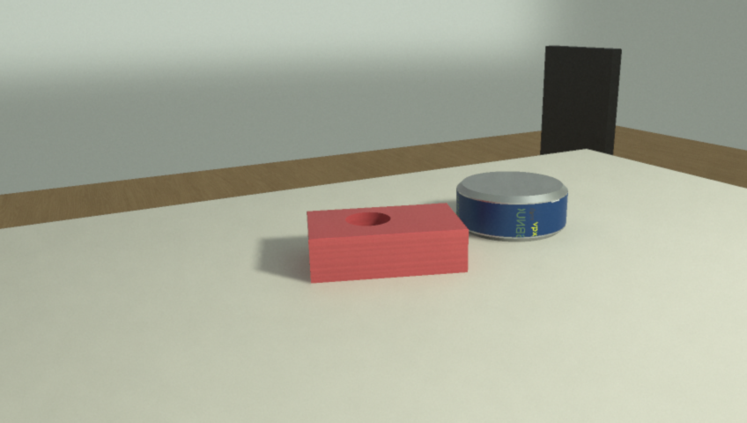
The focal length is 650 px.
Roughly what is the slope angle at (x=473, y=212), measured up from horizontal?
90 deg
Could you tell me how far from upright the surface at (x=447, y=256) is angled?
0 deg
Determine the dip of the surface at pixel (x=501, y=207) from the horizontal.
89 deg
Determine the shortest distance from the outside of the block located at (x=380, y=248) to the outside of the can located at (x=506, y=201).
2.0 centimeters
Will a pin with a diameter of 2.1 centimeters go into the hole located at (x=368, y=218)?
yep
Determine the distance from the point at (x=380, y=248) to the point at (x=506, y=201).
11.1 centimeters
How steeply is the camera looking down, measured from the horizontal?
17 deg
